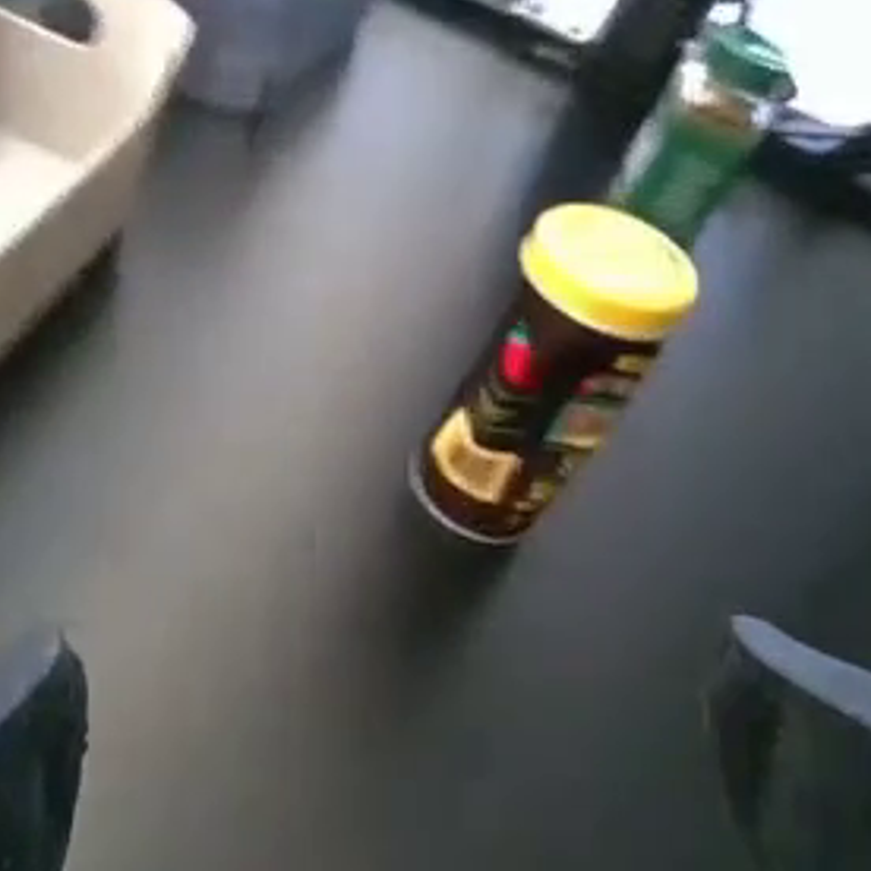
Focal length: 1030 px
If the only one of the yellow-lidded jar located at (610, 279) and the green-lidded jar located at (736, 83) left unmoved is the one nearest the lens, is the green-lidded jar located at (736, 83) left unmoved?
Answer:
no
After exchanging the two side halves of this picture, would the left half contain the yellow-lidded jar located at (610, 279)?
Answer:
yes
